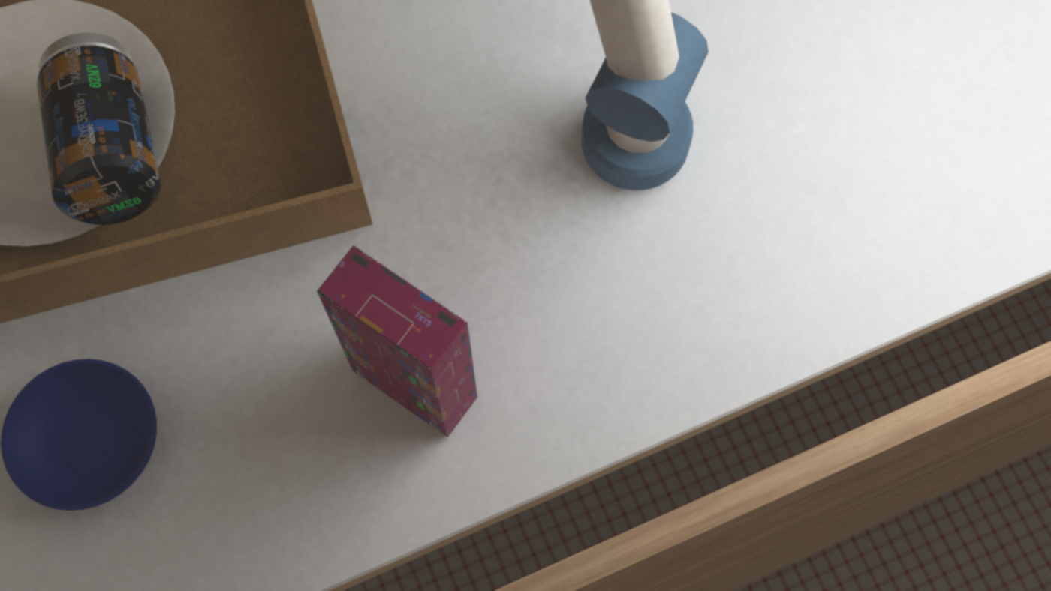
**How big is the depth gap between the bowl at <79, 434> and the box at <401, 340>?**
171 millimetres

**The box at <401, 340> from the bowl at <79, 434>, distance?**
321 millimetres

**Can you tell how far the jar at <96, 130> is from the camera?**
989 millimetres

